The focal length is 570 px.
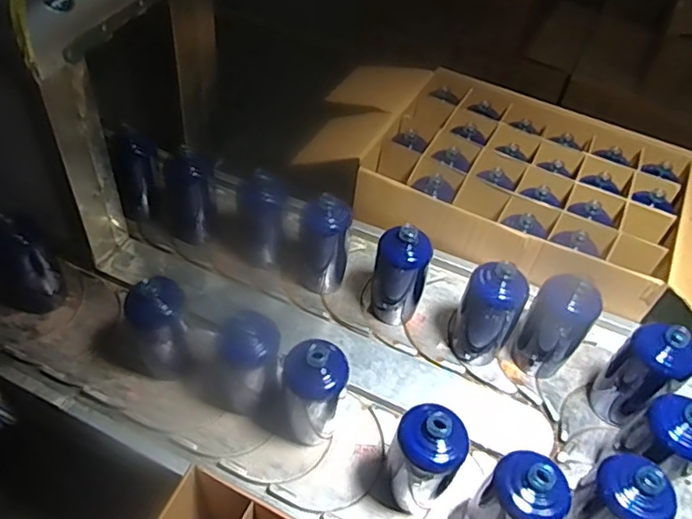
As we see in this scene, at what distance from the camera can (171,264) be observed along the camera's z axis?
98.4cm

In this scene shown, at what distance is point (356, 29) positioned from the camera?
192.7 cm

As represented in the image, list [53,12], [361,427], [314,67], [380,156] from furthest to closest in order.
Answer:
[314,67] → [380,156] → [361,427] → [53,12]

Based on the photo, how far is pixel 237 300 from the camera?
3.086 ft

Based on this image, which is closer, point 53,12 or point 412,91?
point 53,12

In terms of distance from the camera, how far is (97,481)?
4.570 feet

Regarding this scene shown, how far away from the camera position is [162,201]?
100.7 cm

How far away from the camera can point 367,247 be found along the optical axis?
3.446 feet

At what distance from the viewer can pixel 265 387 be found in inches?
30.23

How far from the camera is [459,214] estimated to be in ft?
3.327

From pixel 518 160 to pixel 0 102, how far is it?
0.974 m

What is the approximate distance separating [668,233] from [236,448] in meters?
0.818

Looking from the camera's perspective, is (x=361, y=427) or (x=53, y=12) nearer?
(x=53, y=12)

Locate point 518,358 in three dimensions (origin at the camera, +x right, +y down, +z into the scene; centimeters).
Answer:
(26.5, 15.2, 91.6)

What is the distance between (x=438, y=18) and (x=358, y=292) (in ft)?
3.801

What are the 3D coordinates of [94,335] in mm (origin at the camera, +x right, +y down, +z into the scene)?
(-400, 121, 887)

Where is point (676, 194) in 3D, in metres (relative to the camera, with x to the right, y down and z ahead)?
(0.599, -0.120, 1.081)

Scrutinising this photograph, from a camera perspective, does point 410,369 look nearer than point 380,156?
Yes

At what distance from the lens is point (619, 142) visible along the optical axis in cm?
114.7

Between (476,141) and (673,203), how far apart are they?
14.58 inches

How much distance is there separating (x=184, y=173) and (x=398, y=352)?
45.8 centimetres

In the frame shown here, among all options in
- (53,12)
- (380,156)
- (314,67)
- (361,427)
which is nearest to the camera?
(53,12)

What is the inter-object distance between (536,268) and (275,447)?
20.47 inches
